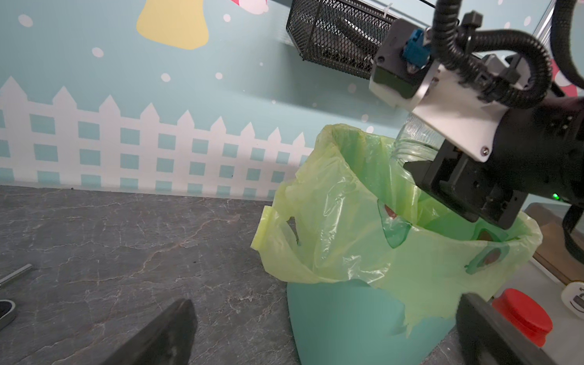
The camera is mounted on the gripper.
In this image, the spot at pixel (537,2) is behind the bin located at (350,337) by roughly 30.5 cm.
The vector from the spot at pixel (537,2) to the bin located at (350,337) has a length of 86.6 cm.
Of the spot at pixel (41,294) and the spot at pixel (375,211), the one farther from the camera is the spot at pixel (41,294).
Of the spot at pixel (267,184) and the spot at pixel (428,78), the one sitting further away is the spot at pixel (267,184).
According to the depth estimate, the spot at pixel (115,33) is 44.1 cm from the camera.
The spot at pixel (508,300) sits 35.7 cm from the camera.
